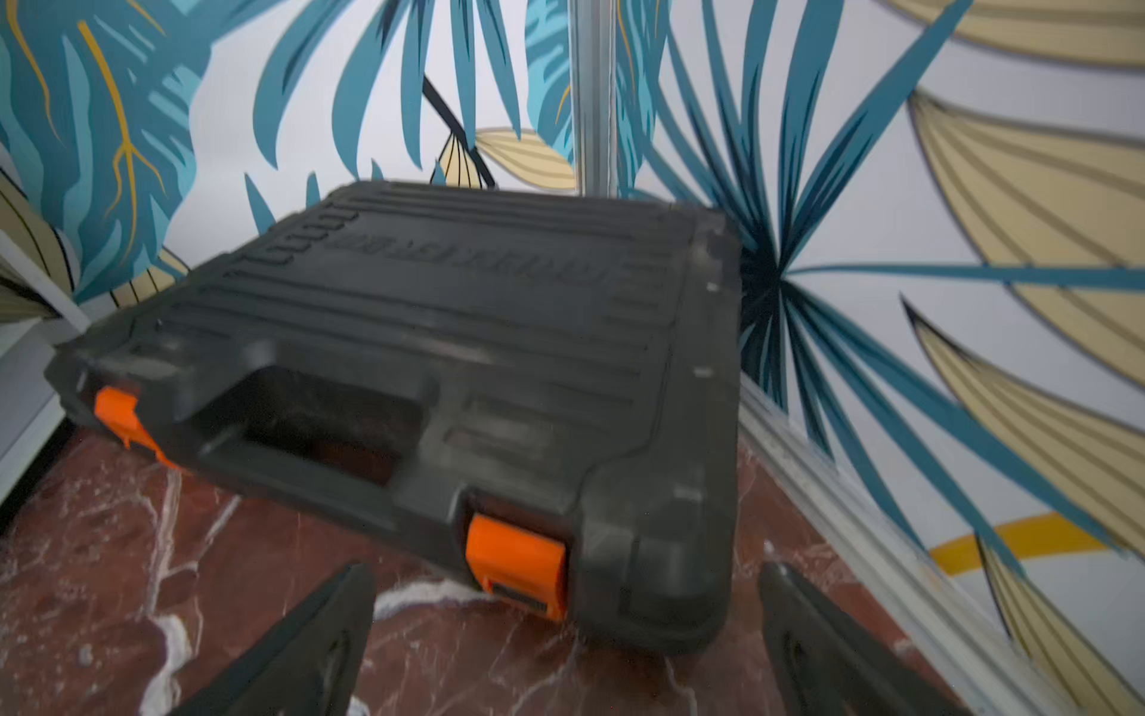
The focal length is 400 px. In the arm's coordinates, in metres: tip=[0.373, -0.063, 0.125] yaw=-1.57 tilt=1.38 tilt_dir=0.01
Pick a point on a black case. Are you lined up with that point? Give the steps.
Black case: pixel (498, 336)
Where the gripper would land if lowered straight down: (571, 630)
Offset right in the image ≈ -0.036 m
Offset up in the image ≈ 0.124 m
Image right, in the arm's axes = (cos(yaw), sin(yaw)) = (cos(-1.57), sin(-1.57)) = (0.001, -1.000)
Image up, in the arm's axes = (-sin(yaw), cos(yaw)) = (1.000, 0.001)
Move = offset right * image right + offset up * image up = -0.036 * (0.001, -1.000) + 0.124 * (1.000, 0.001) = (0.124, 0.036) m
New position = tip + move = (0.373, -0.063) + (0.124, 0.036) = (0.497, -0.027) m
Length of the move = sqrt(0.124^2 + 0.036^2) = 0.129 m
Lined up (within 0.02 m)? 0.129 >= 0.02, so no
